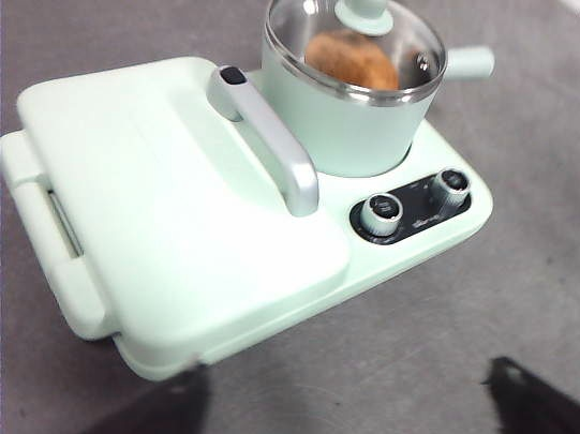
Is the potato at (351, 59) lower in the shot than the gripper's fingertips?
no
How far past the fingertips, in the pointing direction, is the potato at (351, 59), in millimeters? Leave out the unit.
337
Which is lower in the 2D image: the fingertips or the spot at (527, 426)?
the spot at (527, 426)
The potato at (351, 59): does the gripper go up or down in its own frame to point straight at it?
up
